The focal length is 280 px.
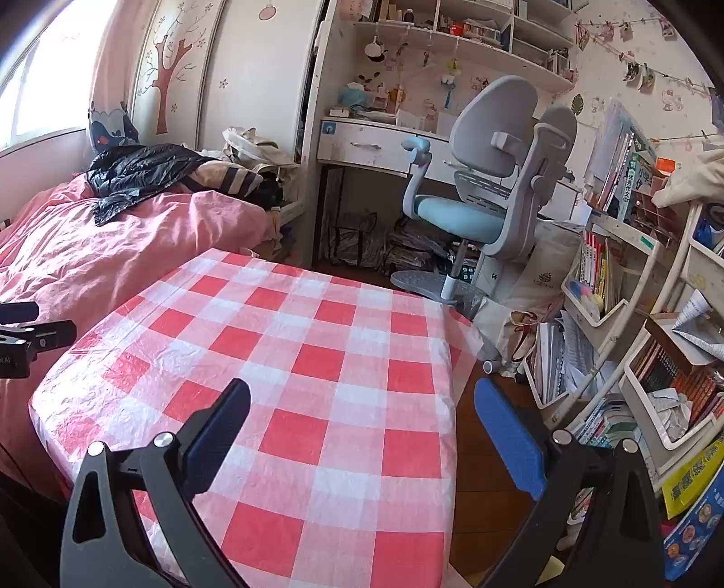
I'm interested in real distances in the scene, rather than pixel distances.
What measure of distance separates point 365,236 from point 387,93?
2.714 ft

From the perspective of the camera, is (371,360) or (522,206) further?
(522,206)

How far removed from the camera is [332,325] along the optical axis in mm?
339

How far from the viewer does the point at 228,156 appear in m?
0.80

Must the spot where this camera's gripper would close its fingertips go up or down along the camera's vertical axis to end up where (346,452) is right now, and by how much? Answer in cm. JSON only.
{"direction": "down", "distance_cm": 8.2}

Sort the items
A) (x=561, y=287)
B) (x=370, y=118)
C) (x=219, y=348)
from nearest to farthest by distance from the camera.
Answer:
(x=219, y=348)
(x=561, y=287)
(x=370, y=118)

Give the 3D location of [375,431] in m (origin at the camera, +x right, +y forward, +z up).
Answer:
(0.011, 0.223, -0.109)

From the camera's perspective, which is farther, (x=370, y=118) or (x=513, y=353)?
(x=370, y=118)

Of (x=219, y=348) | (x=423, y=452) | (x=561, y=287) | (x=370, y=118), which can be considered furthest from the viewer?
(x=370, y=118)

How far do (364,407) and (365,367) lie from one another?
0.06 metres

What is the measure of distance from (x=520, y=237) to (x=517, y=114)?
288mm

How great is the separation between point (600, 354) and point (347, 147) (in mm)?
1089

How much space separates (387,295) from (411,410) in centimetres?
20.5

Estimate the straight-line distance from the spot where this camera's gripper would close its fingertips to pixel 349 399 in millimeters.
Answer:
132

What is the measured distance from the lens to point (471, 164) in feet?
1.80

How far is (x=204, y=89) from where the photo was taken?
79.8 cm

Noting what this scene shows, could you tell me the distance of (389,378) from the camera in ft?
0.92

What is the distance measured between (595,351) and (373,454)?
70.5 cm

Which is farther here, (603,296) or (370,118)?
(370,118)

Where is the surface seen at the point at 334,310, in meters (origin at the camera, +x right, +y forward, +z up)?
(-0.038, 0.366, -0.006)

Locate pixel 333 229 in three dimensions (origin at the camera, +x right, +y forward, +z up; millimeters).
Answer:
(-141, 1271, 352)

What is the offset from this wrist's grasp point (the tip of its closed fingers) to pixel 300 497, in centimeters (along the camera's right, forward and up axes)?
(-4.7, 3.6, -10.4)

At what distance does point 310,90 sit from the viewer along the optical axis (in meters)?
0.80

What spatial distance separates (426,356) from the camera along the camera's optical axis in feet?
1.03

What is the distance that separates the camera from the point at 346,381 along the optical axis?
26.8 centimetres

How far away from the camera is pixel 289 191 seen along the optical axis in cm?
95.9

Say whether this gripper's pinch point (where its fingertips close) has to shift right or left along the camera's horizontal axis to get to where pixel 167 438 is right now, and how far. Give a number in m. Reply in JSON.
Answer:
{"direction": "left", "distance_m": 0.058}
